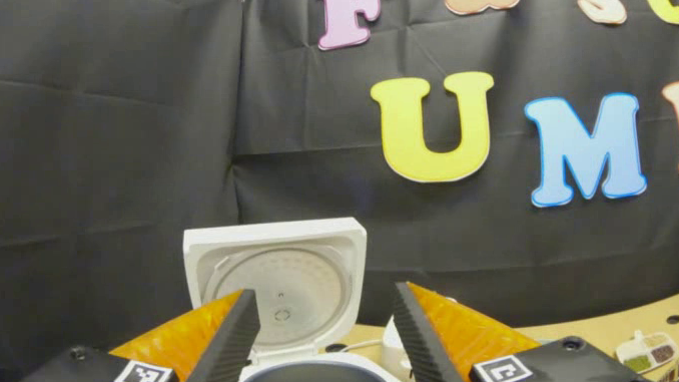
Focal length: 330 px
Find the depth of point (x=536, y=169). ~74.4 centimeters
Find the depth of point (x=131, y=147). ~78.4 centimeters
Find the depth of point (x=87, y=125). ~64.1 centimeters
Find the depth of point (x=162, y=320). ~84.4 centimeters
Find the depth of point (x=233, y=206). ~117.0 centimeters
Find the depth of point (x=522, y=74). ~74.3 centimeters
